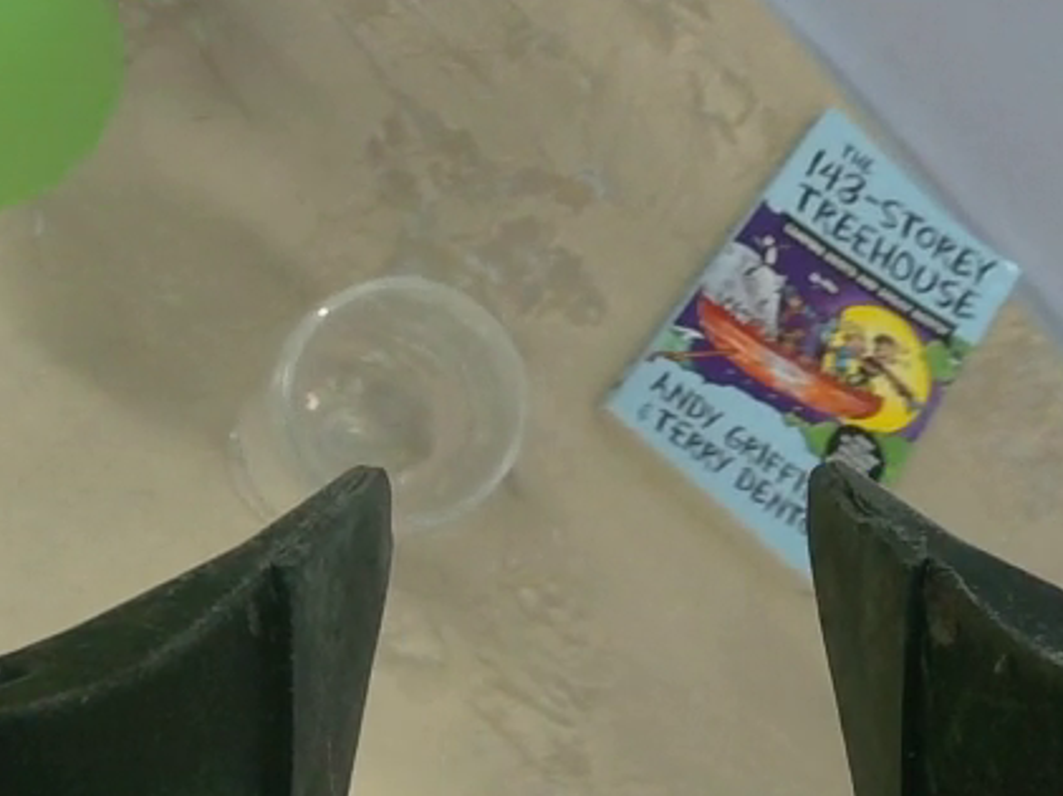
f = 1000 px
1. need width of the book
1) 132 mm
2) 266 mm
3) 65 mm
1
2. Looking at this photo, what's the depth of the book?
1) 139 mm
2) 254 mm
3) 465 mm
3
